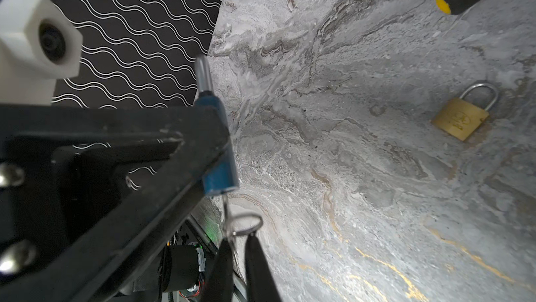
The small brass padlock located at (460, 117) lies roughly 189mm from the fingertips.
